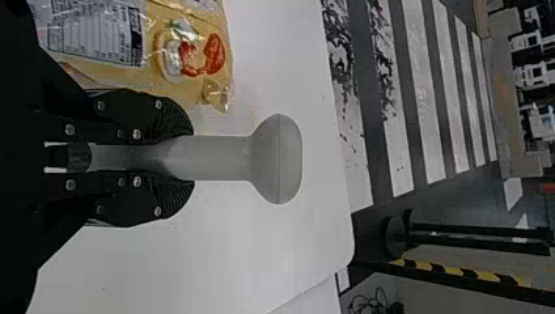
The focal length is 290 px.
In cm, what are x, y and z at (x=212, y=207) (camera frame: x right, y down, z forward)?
(-8.7, 6.5, 35.9)

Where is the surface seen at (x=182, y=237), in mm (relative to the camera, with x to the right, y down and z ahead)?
(-115, 95, 328)

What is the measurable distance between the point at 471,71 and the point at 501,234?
3.45 meters

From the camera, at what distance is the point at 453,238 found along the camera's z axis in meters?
1.85

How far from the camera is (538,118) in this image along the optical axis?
6687mm

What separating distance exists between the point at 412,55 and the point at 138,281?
10.419 ft

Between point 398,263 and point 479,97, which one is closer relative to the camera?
point 398,263

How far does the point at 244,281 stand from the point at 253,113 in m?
0.23

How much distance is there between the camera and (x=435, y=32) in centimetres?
341.7

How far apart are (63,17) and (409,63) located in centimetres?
302.5

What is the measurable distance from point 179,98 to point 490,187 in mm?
5401

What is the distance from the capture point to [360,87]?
2091 millimetres

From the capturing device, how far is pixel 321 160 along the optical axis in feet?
1.69

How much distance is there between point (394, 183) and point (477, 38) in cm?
433.3

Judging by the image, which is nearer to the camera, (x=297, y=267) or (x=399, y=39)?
(x=297, y=267)

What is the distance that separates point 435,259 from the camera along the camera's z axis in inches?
80.49

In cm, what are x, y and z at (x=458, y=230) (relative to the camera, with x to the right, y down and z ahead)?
(136.3, 58.0, 217.5)

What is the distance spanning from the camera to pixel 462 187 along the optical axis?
352.5 cm

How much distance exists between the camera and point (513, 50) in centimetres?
691.8

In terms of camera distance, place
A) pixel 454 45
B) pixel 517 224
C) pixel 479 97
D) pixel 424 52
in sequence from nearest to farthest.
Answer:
pixel 424 52 → pixel 454 45 → pixel 479 97 → pixel 517 224

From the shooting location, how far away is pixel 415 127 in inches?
106.58

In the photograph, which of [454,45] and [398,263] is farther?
[454,45]

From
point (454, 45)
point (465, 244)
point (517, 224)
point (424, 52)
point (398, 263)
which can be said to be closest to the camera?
point (465, 244)
